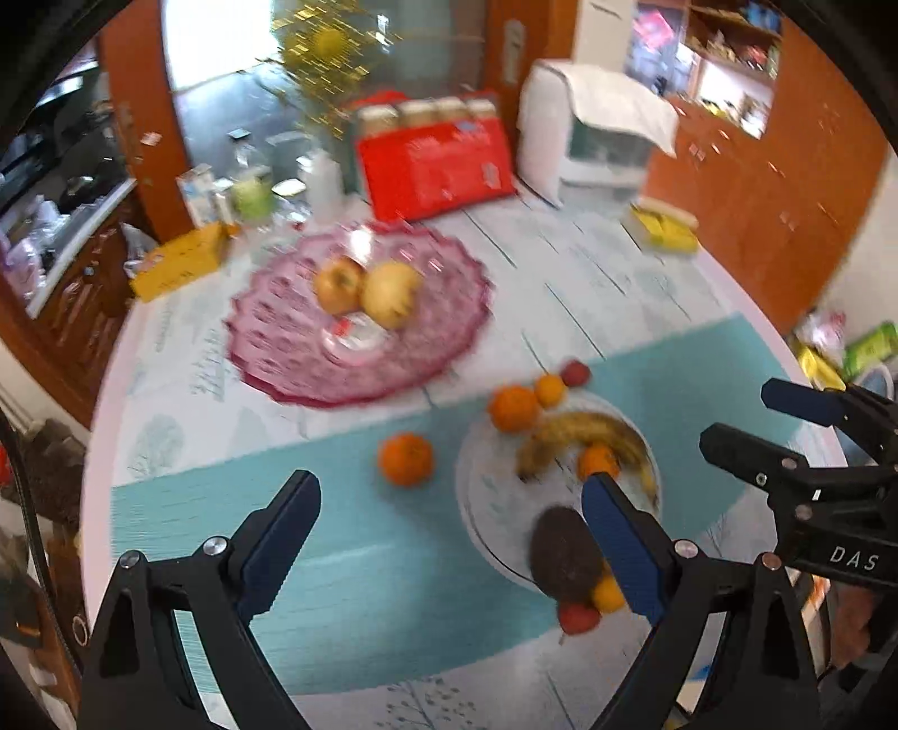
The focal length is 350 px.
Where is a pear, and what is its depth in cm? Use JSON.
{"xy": [390, 293], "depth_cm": 34.0}
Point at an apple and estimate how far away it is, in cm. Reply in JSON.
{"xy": [337, 285], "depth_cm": 35.2}
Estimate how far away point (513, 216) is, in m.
0.559
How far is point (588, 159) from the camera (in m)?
0.493
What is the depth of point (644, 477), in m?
0.279
